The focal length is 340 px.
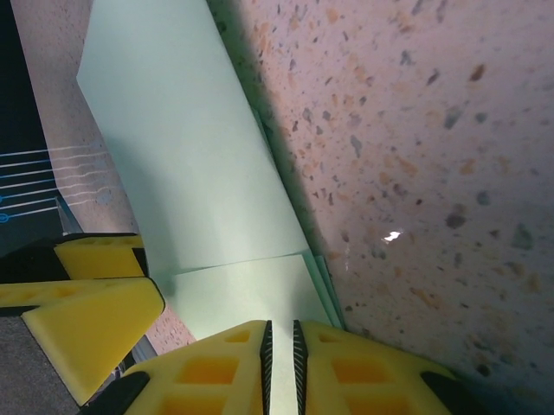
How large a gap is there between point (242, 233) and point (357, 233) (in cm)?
3.8

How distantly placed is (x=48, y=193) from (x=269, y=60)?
679mm

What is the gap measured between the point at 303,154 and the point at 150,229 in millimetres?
94

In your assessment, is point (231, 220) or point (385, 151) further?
point (231, 220)

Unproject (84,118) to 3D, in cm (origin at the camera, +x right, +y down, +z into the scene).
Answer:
(-15.5, -7.4, 26.9)

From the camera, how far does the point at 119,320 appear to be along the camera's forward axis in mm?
120

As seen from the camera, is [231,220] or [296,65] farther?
[231,220]

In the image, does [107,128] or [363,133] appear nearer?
[363,133]

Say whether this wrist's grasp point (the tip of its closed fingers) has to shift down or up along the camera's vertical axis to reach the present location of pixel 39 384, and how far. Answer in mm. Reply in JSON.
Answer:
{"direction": "down", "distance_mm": 20}

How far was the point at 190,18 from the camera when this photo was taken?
0.096m

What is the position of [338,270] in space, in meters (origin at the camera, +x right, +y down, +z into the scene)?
(0.015, 0.015, 0.084)

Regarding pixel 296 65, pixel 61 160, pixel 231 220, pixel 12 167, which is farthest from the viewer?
pixel 12 167

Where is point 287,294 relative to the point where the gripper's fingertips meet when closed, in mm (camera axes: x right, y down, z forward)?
(1, -11, 3)

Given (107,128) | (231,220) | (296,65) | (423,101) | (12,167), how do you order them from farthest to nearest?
(12,167) → (107,128) → (231,220) → (296,65) → (423,101)

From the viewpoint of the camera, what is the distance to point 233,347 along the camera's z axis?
0.238 ft

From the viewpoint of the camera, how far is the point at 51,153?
0.524 metres

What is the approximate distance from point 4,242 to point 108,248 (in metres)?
0.595

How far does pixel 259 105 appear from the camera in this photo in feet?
0.303

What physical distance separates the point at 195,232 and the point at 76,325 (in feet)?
0.158

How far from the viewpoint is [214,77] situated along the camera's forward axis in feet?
0.308

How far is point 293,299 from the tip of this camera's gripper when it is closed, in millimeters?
10

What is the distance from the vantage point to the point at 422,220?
0.063 metres

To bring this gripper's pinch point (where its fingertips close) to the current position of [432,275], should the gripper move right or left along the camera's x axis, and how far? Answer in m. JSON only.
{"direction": "right", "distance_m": 0.028}

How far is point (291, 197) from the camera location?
92 mm

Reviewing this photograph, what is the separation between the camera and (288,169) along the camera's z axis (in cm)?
9.0

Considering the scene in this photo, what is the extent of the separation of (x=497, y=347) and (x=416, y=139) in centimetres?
3.9

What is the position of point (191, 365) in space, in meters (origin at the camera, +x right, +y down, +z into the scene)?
(-0.018, 0.032, 0.069)
